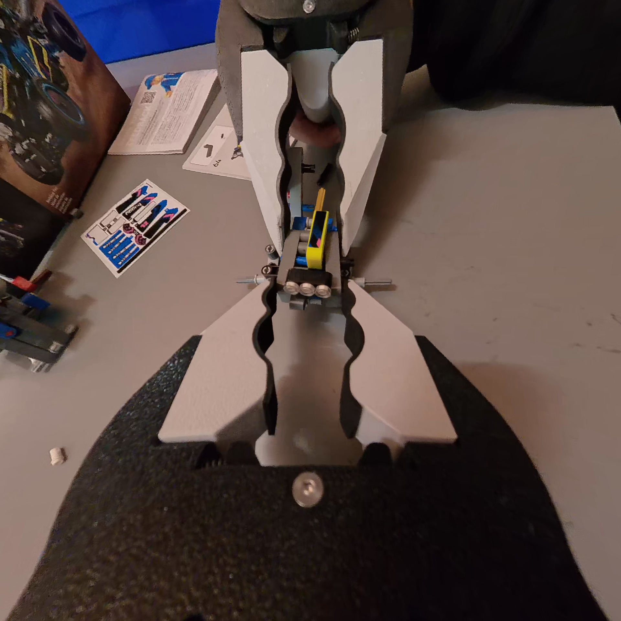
Can you tell how far the surface at (186, 333) is from the camera? Use centimetres. Leave out the unit.
18.6
Next: the surface at (351, 289) or the surface at (333, 139), which is closer to the camera?
surface at (351, 289)
Which object lies further away from the lens, the surface at (46, 59) or the surface at (376, 230)?
surface at (46, 59)
Checking: how far is the surface at (66, 44) from my camera right now? Use centimetres. Leave out the unit.
25.3
